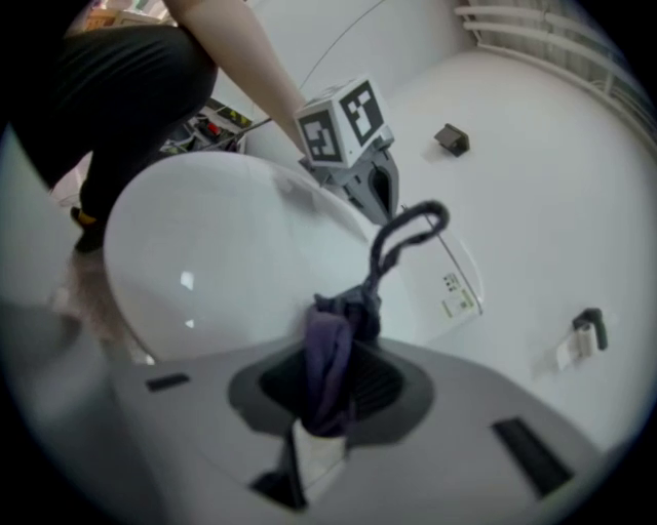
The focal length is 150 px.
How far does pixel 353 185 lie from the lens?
7.22 inches

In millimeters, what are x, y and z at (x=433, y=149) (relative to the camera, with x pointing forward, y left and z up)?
(727, -634, 680)

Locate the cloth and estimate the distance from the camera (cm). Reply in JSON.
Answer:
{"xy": [334, 354], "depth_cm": 8.6}

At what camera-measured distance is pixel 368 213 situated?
0.736 feet

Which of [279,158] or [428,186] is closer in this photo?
[428,186]

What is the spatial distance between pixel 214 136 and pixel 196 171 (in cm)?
93.8

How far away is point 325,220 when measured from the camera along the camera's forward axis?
0.238 metres

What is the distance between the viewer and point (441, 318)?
0.334 m

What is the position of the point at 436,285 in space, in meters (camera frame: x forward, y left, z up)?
(0.372, -0.290, -0.071)

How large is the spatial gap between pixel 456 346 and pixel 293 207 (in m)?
0.562

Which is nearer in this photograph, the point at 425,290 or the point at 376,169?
the point at 376,169

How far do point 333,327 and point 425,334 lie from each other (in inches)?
14.92

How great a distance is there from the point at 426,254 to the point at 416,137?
96.9 centimetres

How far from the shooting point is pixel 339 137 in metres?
0.116

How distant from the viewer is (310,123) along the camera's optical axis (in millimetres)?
122

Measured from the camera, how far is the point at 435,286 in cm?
37.2

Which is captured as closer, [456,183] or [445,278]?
[445,278]

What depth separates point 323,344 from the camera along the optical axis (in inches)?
3.35
